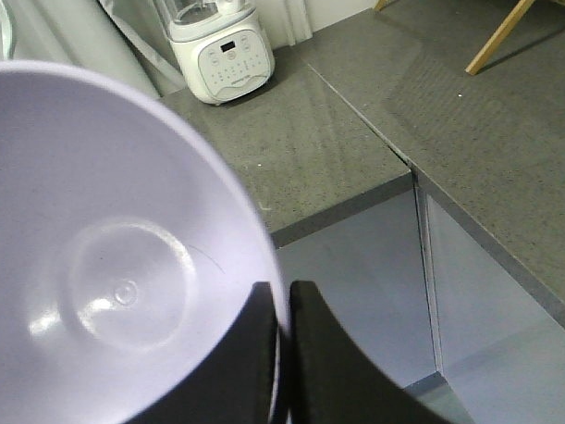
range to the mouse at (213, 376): No mouse visible
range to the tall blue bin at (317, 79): Not in view
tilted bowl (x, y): (110, 269)
